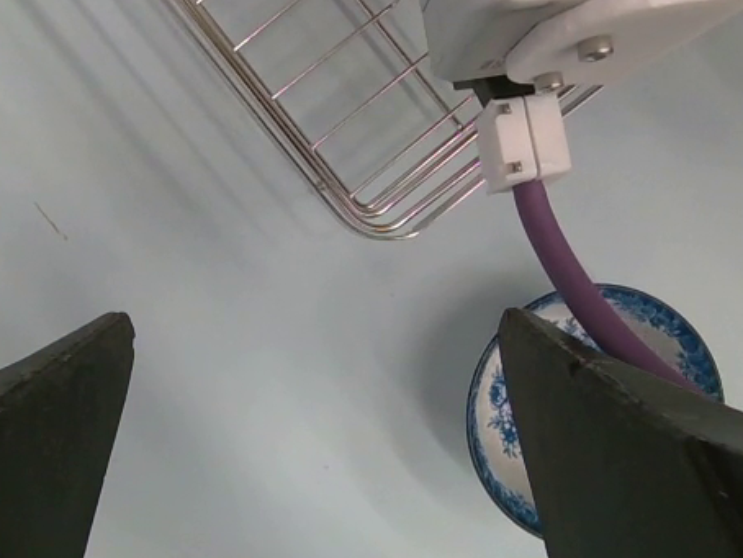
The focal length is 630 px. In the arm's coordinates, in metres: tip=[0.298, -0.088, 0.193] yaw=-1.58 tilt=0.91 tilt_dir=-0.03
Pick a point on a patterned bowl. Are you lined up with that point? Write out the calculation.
Patterned bowl: at (493, 418)
Where the gripper would land if lowered vertically: (313, 294)
Offset right in the image ≈ 0.089 m
Offset up in the image ≈ -0.062 m
Image right, in the arm's axes = (cos(yaw), sin(yaw)) = (cos(-1.58), sin(-1.58)) = (-0.009, -1.000)
Image up, in the arm's axes = (-sin(yaw), cos(yaw)) = (1.000, -0.009)
Move = offset right × image right + offset up × image up = 0.089 × (-0.009, -1.000) + (-0.062) × (1.000, -0.009) = (-0.063, -0.088) m
New position = tip + move = (0.298, -0.088) + (-0.063, -0.088) = (0.235, -0.176) m
Distance to move = √((-0.063)² + (-0.088)²) = 0.108 m
Lined up (within 0.02 m)? 0.108 ≥ 0.02, so no
